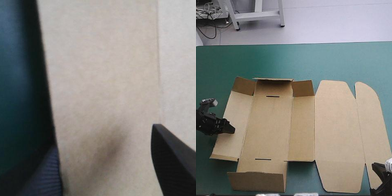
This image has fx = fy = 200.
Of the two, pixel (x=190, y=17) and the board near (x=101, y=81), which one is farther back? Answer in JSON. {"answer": "pixel (x=190, y=17)"}
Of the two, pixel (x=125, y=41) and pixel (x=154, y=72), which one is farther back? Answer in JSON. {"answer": "pixel (x=154, y=72)"}
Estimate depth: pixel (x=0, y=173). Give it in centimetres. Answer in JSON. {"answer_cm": 13.1}
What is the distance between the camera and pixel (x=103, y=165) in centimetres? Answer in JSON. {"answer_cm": 12.2}
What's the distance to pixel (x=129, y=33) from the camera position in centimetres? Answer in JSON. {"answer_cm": 12.6}
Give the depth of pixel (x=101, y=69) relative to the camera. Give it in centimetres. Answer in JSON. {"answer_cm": 11.4}
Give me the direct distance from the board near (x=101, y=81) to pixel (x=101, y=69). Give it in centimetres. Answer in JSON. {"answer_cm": 0.7}
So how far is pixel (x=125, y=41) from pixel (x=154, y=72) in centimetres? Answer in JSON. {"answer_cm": 3.8}
